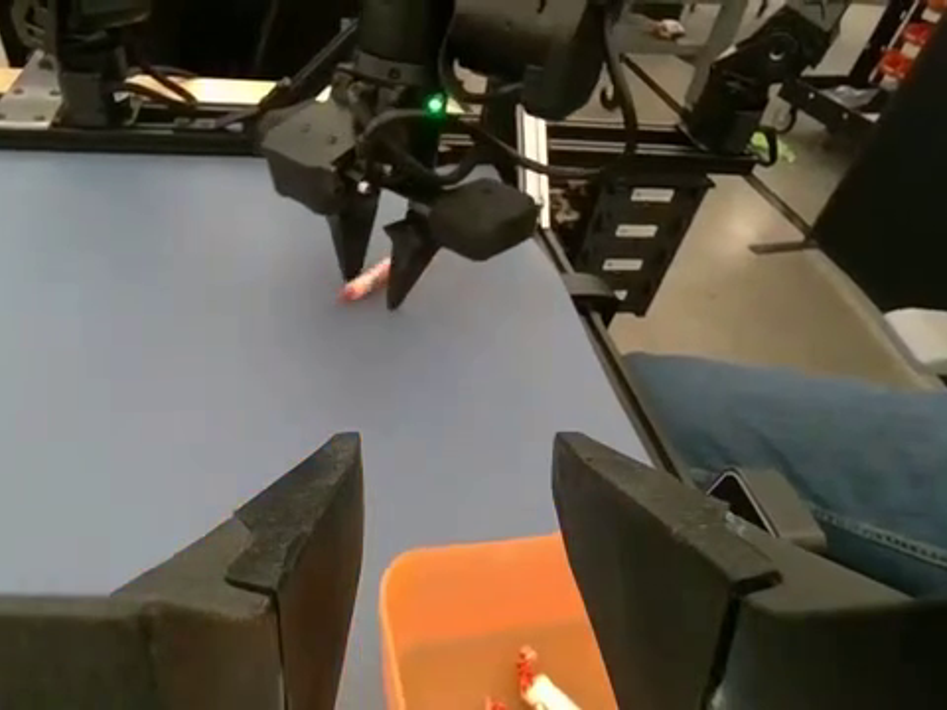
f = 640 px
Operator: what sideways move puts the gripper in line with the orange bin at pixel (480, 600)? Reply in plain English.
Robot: 22 millimeters right, approximately.
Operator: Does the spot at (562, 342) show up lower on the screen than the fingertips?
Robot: No.
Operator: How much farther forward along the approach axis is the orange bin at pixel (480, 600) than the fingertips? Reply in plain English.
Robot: Roughly 112 millimeters ahead of the tips.
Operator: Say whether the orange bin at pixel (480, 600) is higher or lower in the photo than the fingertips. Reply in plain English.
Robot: In the photo, the orange bin at pixel (480, 600) appears lower than the fingertips.
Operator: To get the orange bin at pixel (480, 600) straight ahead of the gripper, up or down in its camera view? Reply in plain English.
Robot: Head down to aim at the orange bin at pixel (480, 600).
